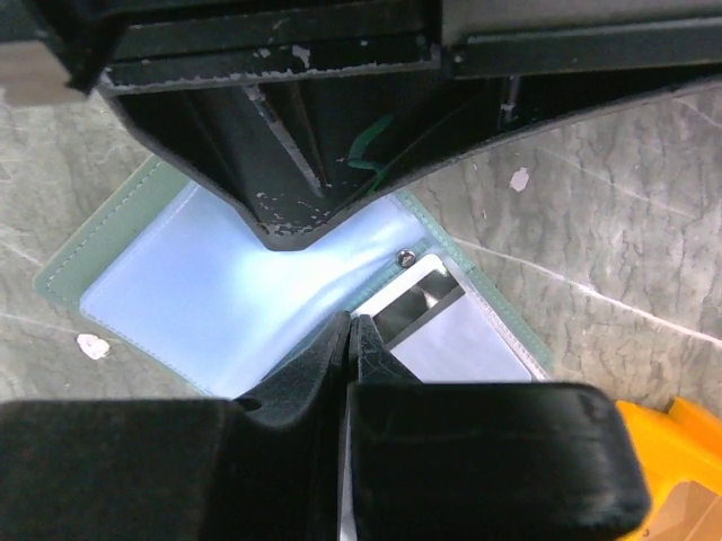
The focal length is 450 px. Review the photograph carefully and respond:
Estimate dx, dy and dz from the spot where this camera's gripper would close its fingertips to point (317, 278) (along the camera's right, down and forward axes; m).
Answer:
(-0.015, -0.013, 0.005)

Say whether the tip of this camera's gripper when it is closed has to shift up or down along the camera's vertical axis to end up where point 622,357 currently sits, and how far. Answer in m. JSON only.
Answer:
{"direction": "down", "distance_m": 0.023}

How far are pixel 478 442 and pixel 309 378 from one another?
62 mm

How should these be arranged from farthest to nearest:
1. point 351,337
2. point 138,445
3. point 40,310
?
point 40,310
point 351,337
point 138,445

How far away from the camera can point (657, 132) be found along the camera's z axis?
0.16m

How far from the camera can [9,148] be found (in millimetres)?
128

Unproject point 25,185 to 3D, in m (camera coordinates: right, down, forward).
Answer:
(-0.103, -0.025, 0.132)

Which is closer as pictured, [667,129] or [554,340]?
[667,129]

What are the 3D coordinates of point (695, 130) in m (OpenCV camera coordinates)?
(0.119, -0.050, 0.160)

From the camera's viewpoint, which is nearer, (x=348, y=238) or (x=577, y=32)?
(x=577, y=32)

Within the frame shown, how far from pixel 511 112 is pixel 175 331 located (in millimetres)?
133

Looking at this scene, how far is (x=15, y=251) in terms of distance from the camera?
138 millimetres

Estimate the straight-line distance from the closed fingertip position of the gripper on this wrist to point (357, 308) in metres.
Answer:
0.009

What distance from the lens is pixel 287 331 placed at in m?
0.16

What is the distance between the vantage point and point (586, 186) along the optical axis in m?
0.16

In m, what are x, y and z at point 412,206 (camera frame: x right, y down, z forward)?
(0.015, -0.021, 0.152)

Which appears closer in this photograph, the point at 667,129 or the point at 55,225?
the point at 55,225

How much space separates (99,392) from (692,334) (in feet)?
0.80

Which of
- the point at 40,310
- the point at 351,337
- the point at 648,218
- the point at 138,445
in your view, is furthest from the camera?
the point at 648,218

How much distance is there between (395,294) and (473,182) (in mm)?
47

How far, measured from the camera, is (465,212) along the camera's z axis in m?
0.16

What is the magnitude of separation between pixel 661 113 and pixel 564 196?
4.4 cm

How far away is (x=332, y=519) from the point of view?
7.6 cm

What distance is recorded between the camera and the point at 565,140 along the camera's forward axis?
15.4 cm

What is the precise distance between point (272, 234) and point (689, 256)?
167 millimetres

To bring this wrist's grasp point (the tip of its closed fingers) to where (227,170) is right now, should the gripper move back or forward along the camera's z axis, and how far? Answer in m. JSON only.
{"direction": "back", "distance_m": 0.053}

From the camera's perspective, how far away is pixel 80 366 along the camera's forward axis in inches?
6.07
